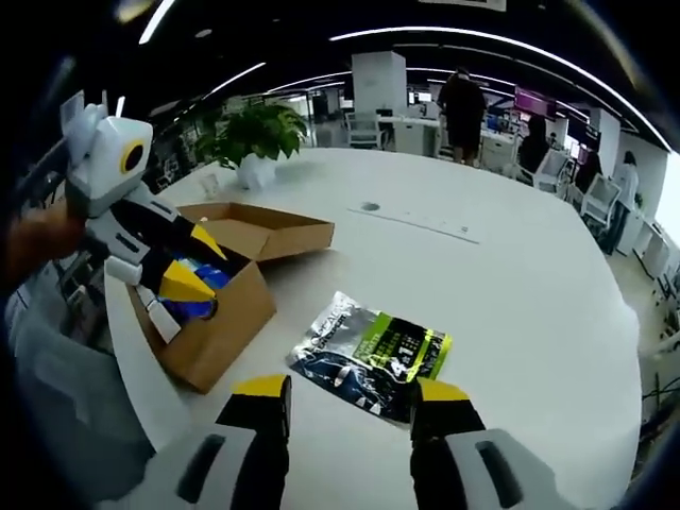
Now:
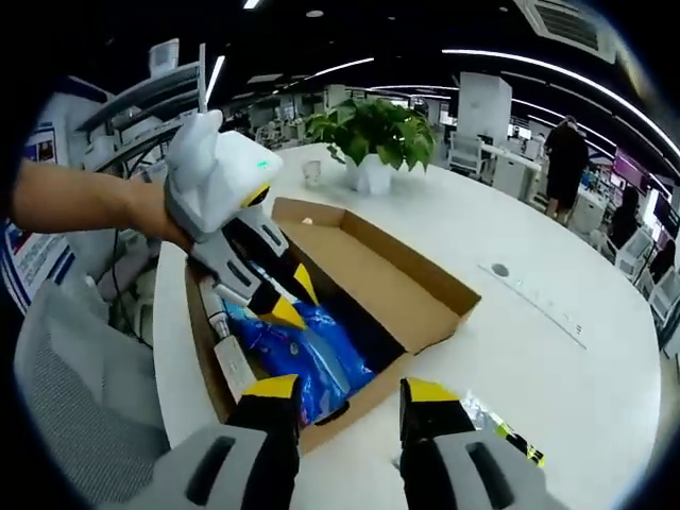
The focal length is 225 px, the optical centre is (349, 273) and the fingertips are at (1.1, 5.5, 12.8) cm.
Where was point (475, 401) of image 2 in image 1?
[346, 300]
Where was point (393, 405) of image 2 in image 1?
[276, 321]
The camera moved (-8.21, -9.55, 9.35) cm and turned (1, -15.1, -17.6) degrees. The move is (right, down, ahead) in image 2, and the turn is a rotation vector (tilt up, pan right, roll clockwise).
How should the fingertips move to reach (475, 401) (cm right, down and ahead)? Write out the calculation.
Match in image 1: (346, 300)
Lens distortion: too large to triangulate
Depth by eye: about 19.9 cm
Right of the camera: about 14.5 cm
Down from the camera: about 14.7 cm
From the fingertips = (right, down, depth) - fingertips = (14.5, 14.7, 19.9) - (1.1, 5.5, 12.8) = (13.4, 9.2, 7.1) cm
Is that point where the fingertips would close? no
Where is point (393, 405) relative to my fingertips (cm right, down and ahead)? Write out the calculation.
Match in image 1: (276, 321)
Lens distortion: too large to triangulate
Depth by eye: about 20.9 cm
Right of the camera: about 4.7 cm
Down from the camera: about 14.2 cm
From the fingertips = (right, down, depth) - fingertips = (4.7, 14.2, 20.9) - (1.1, 5.5, 12.8) = (3.6, 8.7, 8.1) cm
Is that point where the fingertips would close? no
